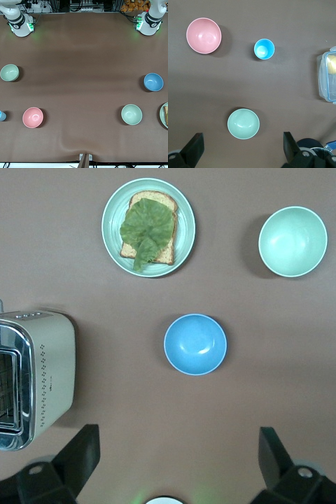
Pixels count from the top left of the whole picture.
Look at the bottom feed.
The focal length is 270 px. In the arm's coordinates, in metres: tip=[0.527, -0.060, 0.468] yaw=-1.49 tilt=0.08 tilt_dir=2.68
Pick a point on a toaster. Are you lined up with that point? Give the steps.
Toaster: at (23, 378)
Where the gripper would land: (200, 335)
Error right in the picture ≈ -0.313 m
Error up in the picture ≈ -0.049 m
Picture right, in the arm's axes = (cos(yaw), sin(yaw)) = (cos(-1.49), sin(-1.49)) = (0.081, -0.997)
Picture up, in the arm's axes = (-sin(yaw), cos(yaw)) = (0.997, 0.081)
Move = error right * picture right + error up * picture up = -0.313 * (0.081, -0.997) + (-0.049) * (0.997, 0.081) = (-0.074, 0.308) m
Target = tip + move = (0.527, -0.060) + (-0.074, 0.308) = (0.453, 0.248) m
Length of the move = sqrt((-0.074)^2 + 0.308^2) = 0.317 m
Lined up (within 0.02 m)? 0.317 >= 0.02, so no
